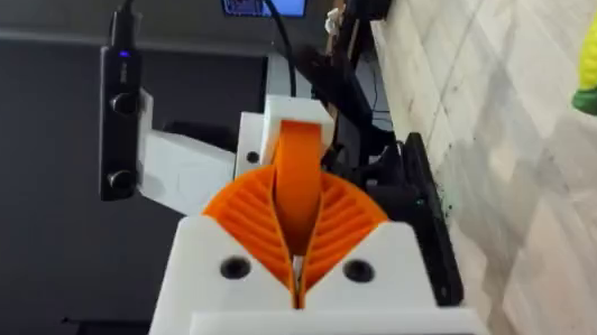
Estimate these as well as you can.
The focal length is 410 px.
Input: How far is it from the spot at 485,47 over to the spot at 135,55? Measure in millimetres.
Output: Approximately 283 mm.
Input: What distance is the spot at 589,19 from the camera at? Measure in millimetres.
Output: About 230 mm from the camera.
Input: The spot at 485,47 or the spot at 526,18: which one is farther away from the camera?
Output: I think the spot at 485,47.
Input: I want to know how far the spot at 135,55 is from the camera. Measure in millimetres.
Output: 309 mm.
